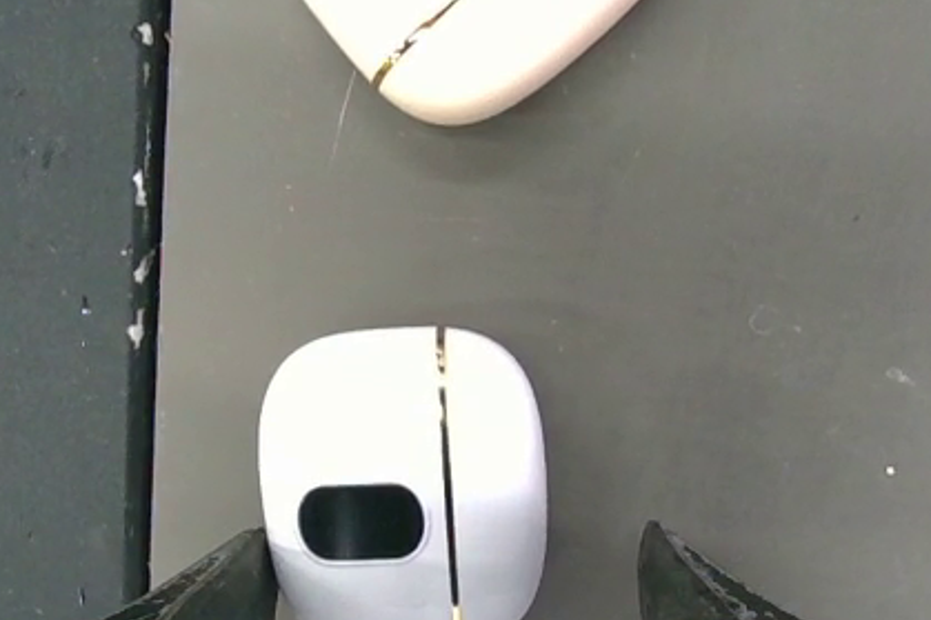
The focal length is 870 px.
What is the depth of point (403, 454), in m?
0.130
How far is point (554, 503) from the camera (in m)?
0.156
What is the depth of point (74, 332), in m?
0.144
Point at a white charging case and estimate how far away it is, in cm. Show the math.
Location: (403, 483)
Edges: (261, 490), (545, 490)
Size in the image = 545 - 261 = 284 px
Real size ≈ 4.4 cm
Distance = focal length * real size / size in the image = 870 * 4.4 / 284 = 13.5 cm
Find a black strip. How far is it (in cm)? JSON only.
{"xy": [447, 483], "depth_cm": 13.2}
